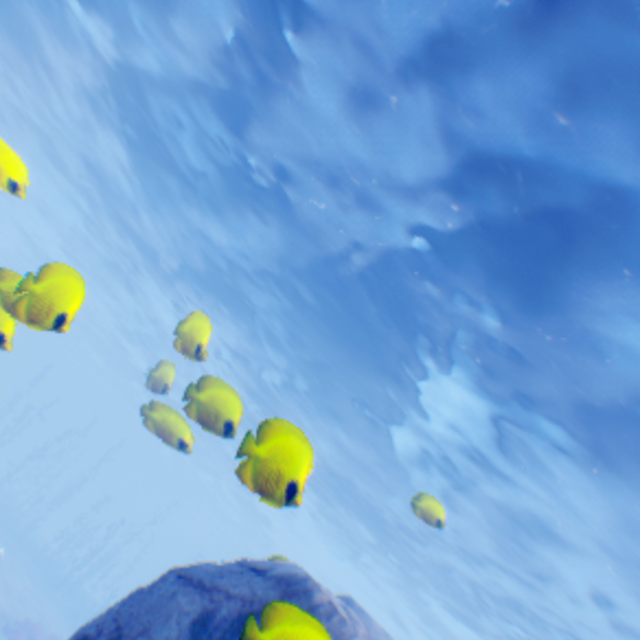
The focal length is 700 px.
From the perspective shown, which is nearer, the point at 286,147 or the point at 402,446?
the point at 286,147

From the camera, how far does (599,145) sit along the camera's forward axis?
9.12 meters

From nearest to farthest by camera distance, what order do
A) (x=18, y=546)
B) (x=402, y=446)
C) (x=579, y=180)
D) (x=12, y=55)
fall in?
1. (x=579, y=180)
2. (x=402, y=446)
3. (x=12, y=55)
4. (x=18, y=546)

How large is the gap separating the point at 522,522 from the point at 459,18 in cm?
1355

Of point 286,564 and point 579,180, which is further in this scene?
point 579,180

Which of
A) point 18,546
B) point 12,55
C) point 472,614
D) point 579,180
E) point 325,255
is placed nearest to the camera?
point 579,180

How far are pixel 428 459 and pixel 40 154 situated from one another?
21.0m

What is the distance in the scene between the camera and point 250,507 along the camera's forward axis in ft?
174

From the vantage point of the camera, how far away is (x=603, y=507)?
1531 centimetres

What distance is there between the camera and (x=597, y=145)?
9.14 m

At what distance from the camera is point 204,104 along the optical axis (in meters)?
15.6

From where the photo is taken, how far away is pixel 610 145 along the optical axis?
9.01 metres

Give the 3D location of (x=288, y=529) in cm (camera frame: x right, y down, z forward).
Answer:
(-233, 1353, 4687)

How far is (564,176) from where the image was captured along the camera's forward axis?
388 inches

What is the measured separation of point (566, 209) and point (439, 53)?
2.83 meters

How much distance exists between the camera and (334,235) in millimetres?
15556

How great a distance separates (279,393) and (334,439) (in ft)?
9.25

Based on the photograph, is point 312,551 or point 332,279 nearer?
point 332,279

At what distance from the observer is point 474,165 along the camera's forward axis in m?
10.9

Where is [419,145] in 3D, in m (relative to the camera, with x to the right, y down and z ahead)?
(1.57, -2.87, 11.48)

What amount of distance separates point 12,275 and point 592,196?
7.60 meters

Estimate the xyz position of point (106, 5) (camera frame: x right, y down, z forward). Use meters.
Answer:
(-5.11, -7.51, 15.78)

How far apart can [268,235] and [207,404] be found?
1189cm
